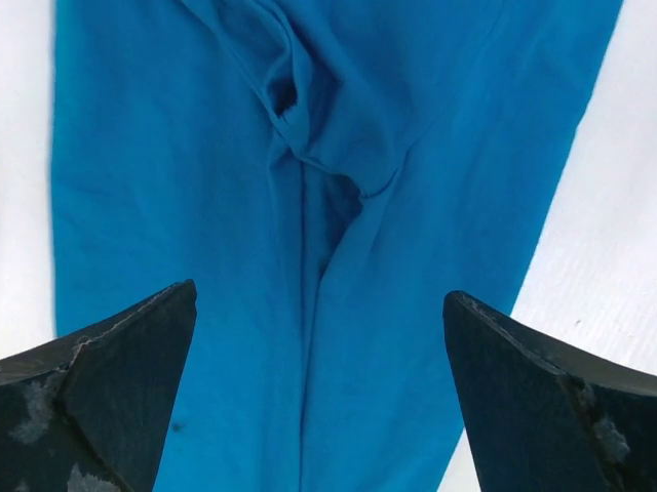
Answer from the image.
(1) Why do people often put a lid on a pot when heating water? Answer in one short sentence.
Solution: A lid keeps heat in, so the water boils sooner.
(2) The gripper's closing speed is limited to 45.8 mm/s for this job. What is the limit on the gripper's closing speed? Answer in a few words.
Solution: 45.8 mm/s
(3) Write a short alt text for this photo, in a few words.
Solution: Creased blue fabric between two dark gripper fingers
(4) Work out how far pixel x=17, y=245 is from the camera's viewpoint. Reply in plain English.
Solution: The estimated depth of pixel x=17, y=245 from the camera is 21.1 cm.
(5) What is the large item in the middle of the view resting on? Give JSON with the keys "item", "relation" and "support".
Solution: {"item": "blue cloth", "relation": "on", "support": "white surface"}
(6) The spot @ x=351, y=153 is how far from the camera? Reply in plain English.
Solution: From the viewpoint of this photo, the spot @ x=351, y=153 is 19.5 cm away.
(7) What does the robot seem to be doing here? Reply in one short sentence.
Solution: It seems to be handling or folding a piece of cloth.
